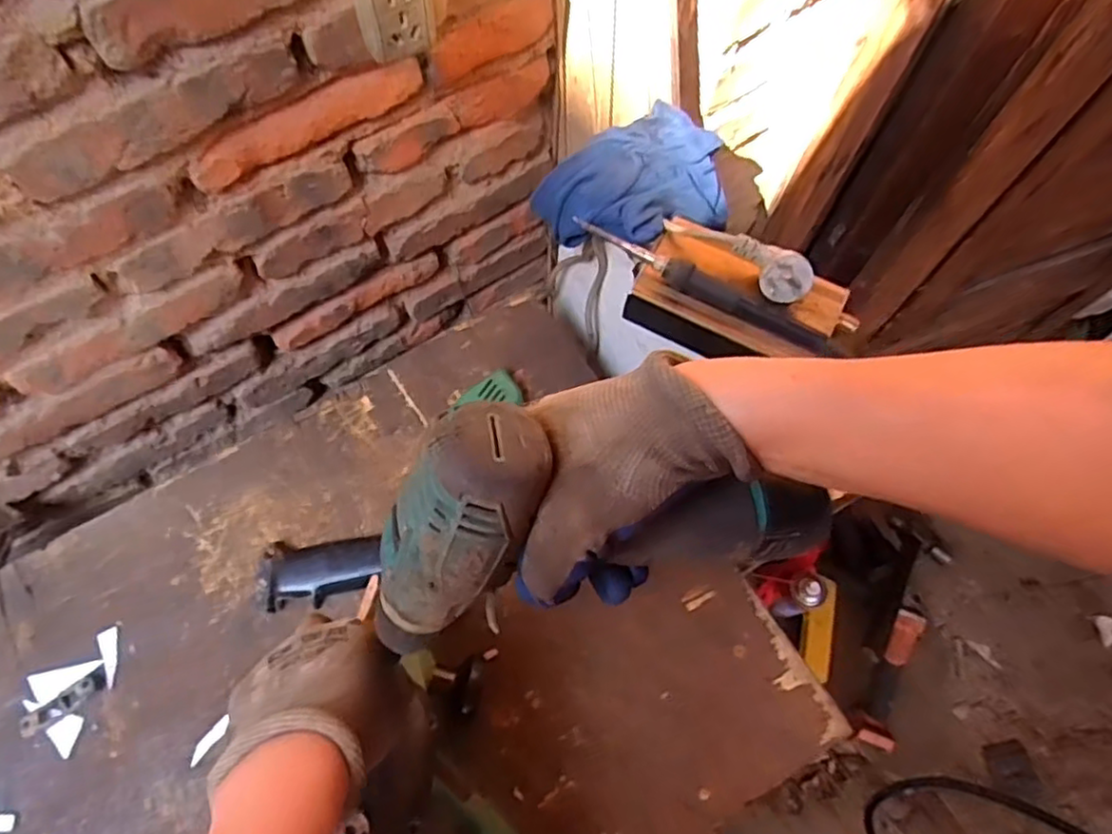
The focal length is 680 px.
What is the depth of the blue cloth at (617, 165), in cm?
55.1
